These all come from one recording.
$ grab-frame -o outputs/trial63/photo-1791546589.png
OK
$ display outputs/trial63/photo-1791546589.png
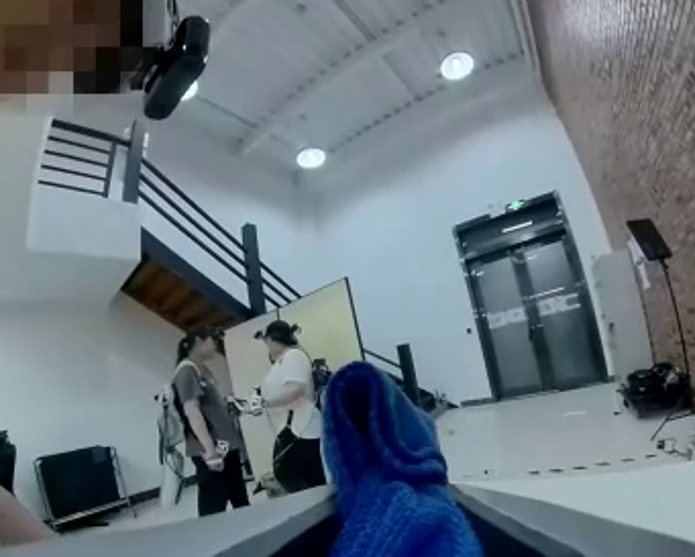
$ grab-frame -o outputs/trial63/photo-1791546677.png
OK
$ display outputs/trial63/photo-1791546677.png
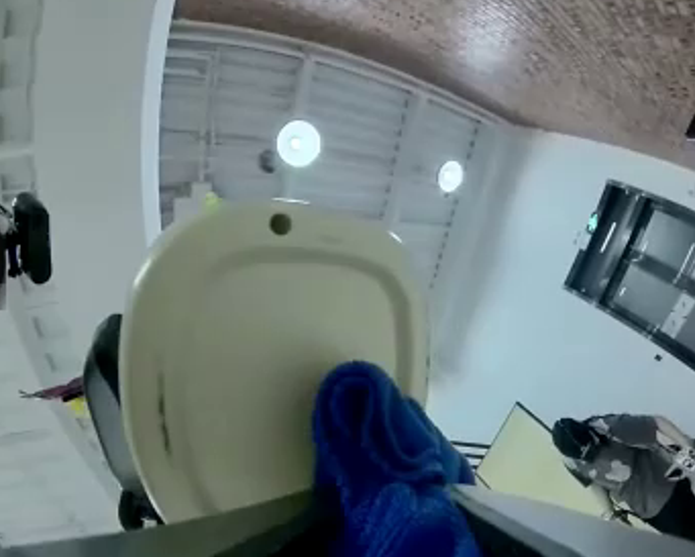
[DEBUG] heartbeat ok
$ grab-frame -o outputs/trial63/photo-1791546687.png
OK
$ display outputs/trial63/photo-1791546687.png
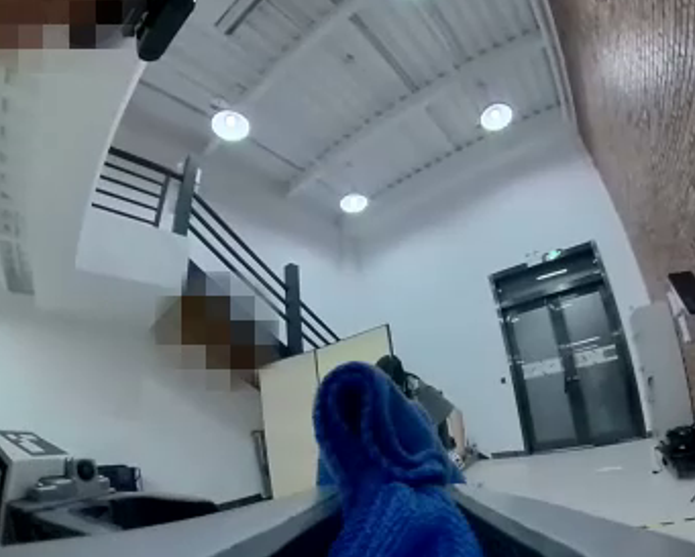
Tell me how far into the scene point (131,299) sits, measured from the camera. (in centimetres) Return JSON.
{"answer_cm": 311}
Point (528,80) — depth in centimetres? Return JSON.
{"answer_cm": 463}
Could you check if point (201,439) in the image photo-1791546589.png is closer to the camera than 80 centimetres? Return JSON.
{"answer": false}
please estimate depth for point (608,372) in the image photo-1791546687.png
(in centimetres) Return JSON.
{"answer_cm": 354}
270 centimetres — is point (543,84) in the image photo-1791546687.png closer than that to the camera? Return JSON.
{"answer": false}
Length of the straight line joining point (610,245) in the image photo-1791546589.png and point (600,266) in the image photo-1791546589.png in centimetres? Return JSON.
{"answer_cm": 100}
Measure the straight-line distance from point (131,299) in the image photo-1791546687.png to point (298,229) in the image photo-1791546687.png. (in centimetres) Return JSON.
{"answer_cm": 409}
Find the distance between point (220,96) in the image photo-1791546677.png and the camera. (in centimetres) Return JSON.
{"answer_cm": 395}
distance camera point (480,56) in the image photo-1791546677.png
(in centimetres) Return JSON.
{"answer_cm": 278}
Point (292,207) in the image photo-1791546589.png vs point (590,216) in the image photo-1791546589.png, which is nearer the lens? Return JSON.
{"answer": "point (590,216) in the image photo-1791546589.png"}
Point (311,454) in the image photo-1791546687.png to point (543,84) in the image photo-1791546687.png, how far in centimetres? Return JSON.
{"answer_cm": 688}
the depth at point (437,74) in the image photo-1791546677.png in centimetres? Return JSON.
{"answer_cm": 390}
